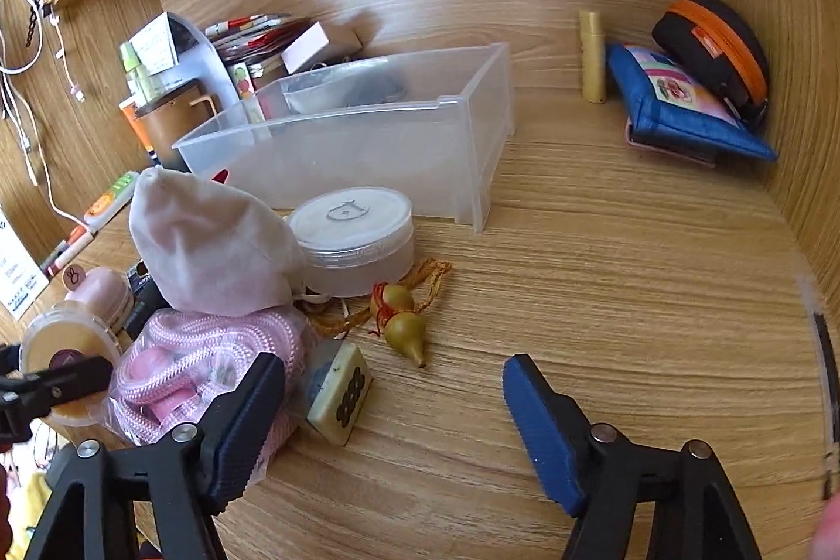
the blue pouch z distance from camera (cm): 17
the small gourd charm at (402, 327) estimated length (cm): 4
est. distance the small gourd charm at (402, 327) to the blue pouch at (672, 113) (cm): 22
